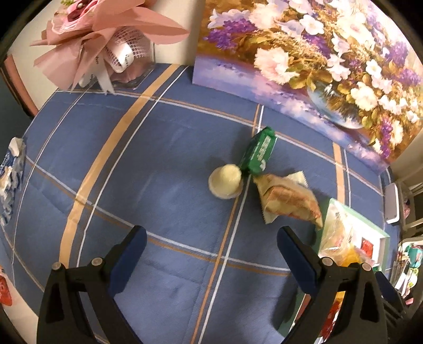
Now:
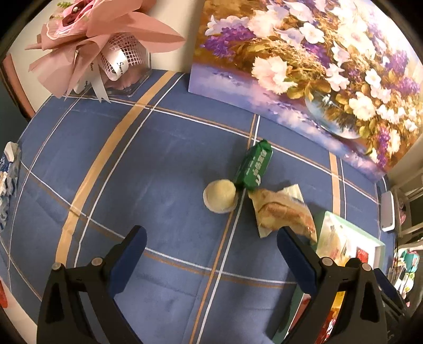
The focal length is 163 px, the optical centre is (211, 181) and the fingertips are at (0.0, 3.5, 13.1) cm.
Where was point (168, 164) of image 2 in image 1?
[173, 152]
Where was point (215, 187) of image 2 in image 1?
[220, 173]
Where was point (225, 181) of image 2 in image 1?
[231, 166]
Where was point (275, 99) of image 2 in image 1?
[277, 89]
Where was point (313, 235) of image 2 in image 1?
[318, 220]
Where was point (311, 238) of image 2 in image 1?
[316, 223]
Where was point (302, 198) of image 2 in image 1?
[306, 184]
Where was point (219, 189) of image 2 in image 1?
[224, 175]
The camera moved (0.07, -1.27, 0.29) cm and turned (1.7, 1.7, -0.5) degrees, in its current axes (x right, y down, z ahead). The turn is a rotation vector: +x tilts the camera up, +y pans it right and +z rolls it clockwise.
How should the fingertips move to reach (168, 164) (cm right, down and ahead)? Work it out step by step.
Match in image 1: (173, 152)
Lens distortion: small
With the camera's turn undone = (173, 152) rotated by (-1.7, -1.7, 0.5) degrees = (168, 156)
Shift in y = 156 - 164 = -8 px, too small to triangulate
Depth by eye ≈ 23.5 cm
Right of the camera = (x - centre x) × depth / focal length = (168 - 211) × 23.5 / 163 = -6.2 cm
Down from the camera = (y - centre y) × depth / focal length = (164 - 181) × 23.5 / 163 = -2.5 cm
Offset = (right, down, depth) - fingertips = (-6.2, -2.5, 23.5) - (0.0, 3.5, 13.1) = (-6.2, -6.0, 10.4) cm
Between the fingers? no
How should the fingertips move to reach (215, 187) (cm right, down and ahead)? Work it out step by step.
Match in image 1: (220, 173)
Lens distortion: small
With the camera's turn undone = (220, 173) rotated by (-1.7, -1.7, 0.5) degrees = (215, 178)
Shift in y = 178 - 187 = -9 px, too small to triangulate
Depth by eye ≈ 19.8 cm
Right of the camera = (x - centre x) × depth / focal length = (215 - 211) × 19.8 / 163 = 0.5 cm
Down from the camera = (y - centre y) × depth / focal length = (187 - 181) × 19.8 / 163 = 0.7 cm
Offset = (right, down, depth) - fingertips = (0.5, 0.7, 19.8) - (0.0, 3.5, 13.1) = (0.5, -2.8, 6.7) cm
Between the fingers? no
